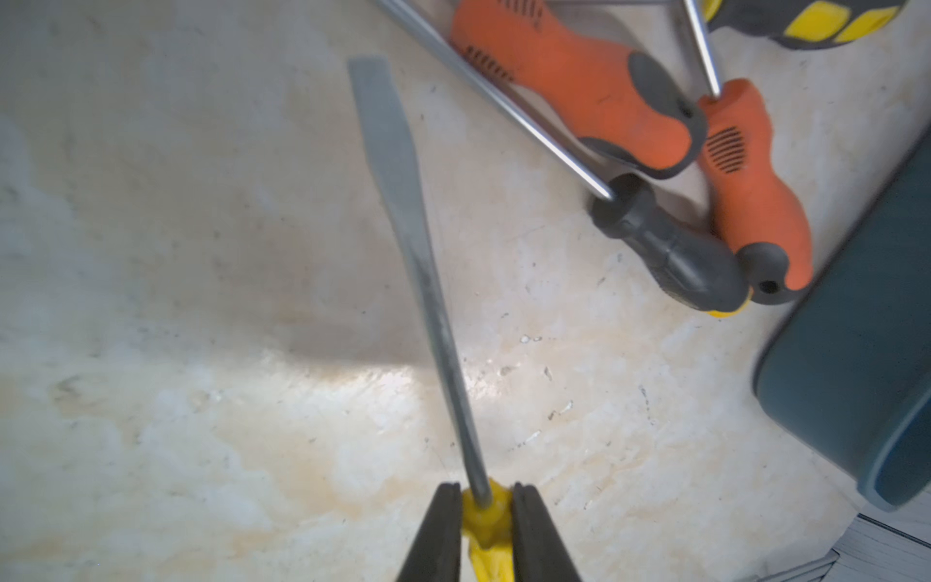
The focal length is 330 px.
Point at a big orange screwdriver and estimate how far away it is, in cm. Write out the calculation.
Location: (761, 223)
Edges: (691, 34), (789, 301)
Apparent span = sqrt((789 - 691)^2 + (301 - 34)^2) = 284 px
True span: about 11.5 cm
Depth = focal length * true span / apparent span = 330 * 11.5 / 284 = 13.4 cm
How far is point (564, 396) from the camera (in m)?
0.16
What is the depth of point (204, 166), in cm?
7.9
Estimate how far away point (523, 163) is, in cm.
10.9
